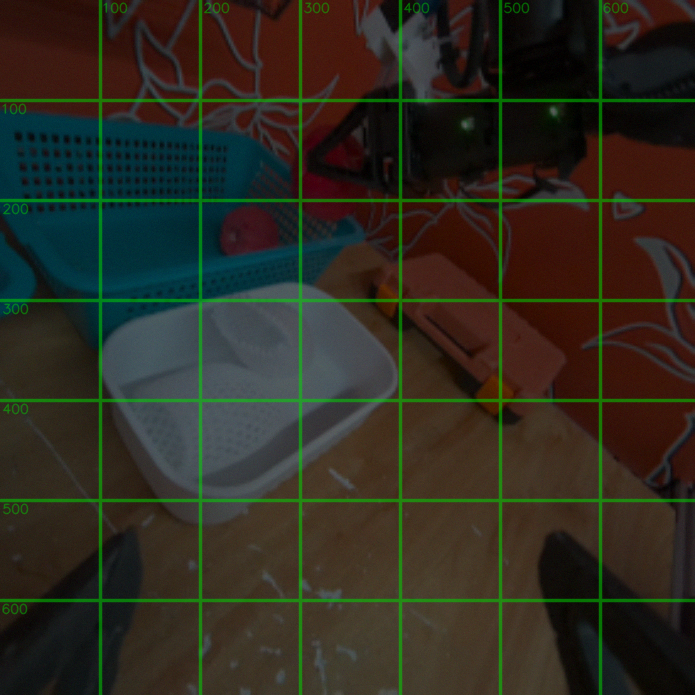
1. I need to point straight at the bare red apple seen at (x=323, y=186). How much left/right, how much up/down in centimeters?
Needs 1.7 cm left and 3.1 cm up to point at the bare red apple seen at (x=323, y=186).
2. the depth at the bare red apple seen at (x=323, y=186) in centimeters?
Its depth is about 34.8 cm.
